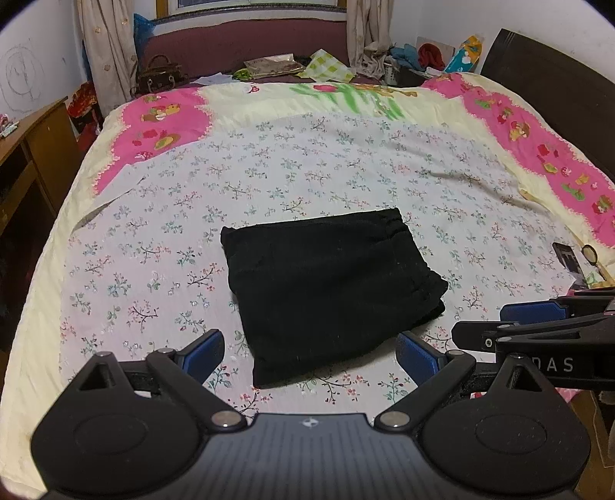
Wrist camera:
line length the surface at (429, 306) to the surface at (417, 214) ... 22.7 cm
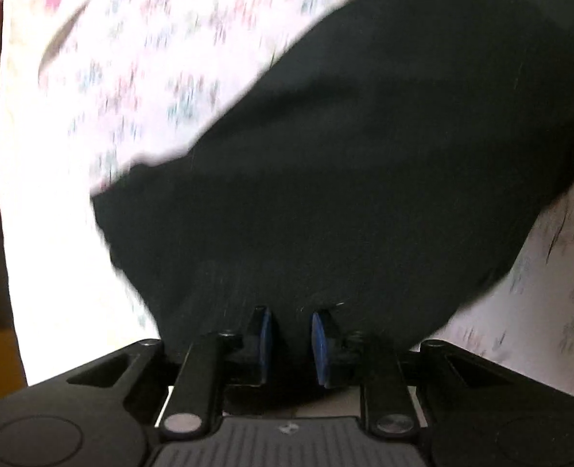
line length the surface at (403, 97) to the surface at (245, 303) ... 14.7 cm
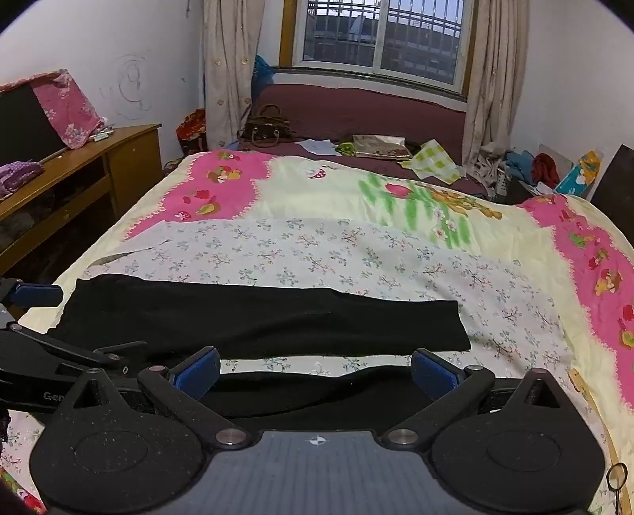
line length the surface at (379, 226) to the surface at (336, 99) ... 148.8 cm
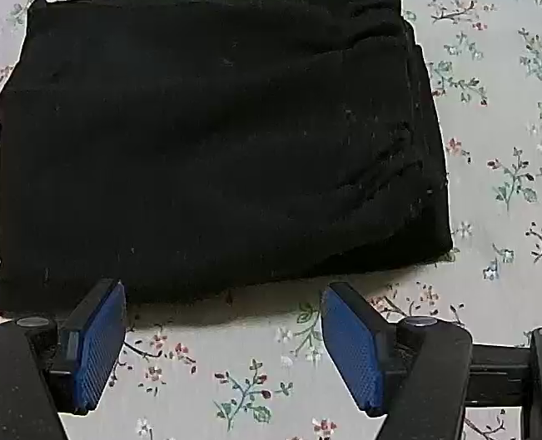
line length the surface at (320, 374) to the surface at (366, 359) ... 20.8 cm
